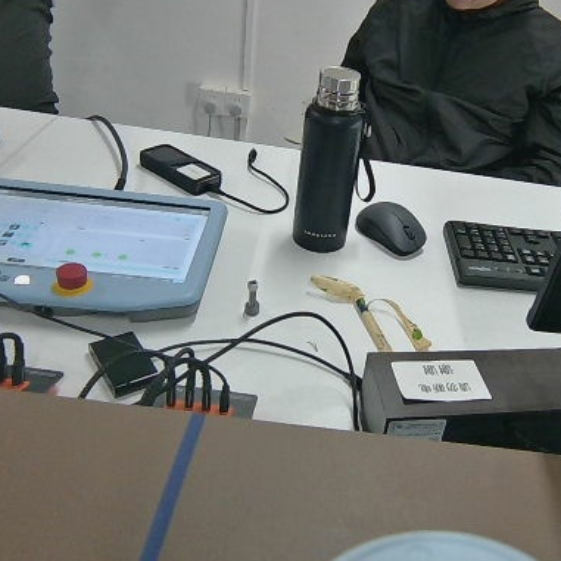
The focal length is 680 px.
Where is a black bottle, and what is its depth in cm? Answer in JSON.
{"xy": [333, 128], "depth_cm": 78.0}
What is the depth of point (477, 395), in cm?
58.5
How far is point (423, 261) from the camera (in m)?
0.880
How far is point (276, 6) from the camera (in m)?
2.178
